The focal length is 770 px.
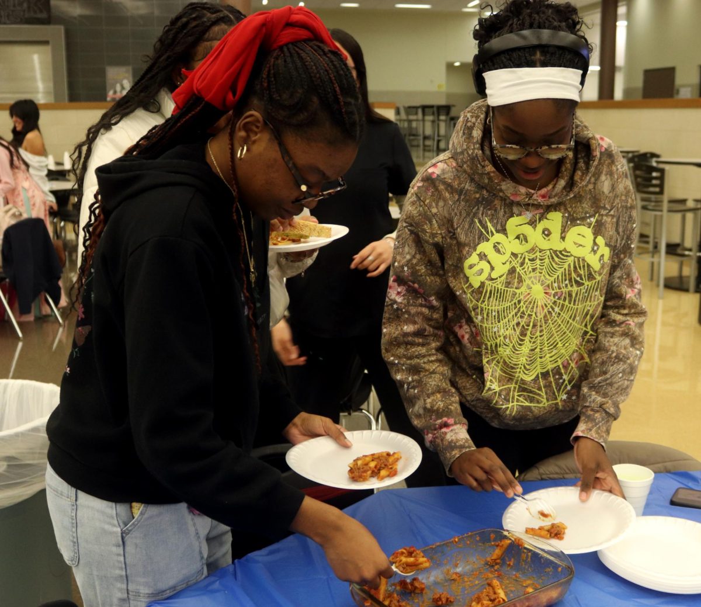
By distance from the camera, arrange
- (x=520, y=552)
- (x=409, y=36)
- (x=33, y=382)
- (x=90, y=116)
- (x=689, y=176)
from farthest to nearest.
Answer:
1. (x=409, y=36)
2. (x=90, y=116)
3. (x=689, y=176)
4. (x=33, y=382)
5. (x=520, y=552)

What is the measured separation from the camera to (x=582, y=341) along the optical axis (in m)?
1.52

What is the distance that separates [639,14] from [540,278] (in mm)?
14087

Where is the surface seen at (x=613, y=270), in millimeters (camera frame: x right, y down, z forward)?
(523, -65, 1522)

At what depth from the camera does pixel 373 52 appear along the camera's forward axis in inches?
614

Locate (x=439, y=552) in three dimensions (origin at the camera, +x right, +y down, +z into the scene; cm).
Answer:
(14, 38, 117)

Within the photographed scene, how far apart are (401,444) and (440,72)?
15.4 metres

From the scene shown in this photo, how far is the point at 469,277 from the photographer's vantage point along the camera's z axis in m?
1.46

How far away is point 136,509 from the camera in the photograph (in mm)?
1056

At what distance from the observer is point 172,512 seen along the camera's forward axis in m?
1.07

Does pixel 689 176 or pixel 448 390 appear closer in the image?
pixel 448 390

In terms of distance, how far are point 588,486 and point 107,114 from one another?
1.28 metres

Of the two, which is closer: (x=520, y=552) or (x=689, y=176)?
(x=520, y=552)

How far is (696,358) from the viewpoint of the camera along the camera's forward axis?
4566mm

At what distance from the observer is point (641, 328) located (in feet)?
5.02

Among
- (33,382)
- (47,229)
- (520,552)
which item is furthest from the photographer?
(47,229)

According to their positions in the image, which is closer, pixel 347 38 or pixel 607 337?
pixel 607 337

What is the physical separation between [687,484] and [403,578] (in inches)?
26.5

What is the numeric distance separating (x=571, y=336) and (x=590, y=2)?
14177mm

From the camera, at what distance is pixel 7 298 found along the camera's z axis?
554 centimetres

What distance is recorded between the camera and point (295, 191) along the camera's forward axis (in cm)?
101

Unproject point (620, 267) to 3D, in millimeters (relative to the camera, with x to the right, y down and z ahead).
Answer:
(535, -71, 1520)

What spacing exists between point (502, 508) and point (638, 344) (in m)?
0.42
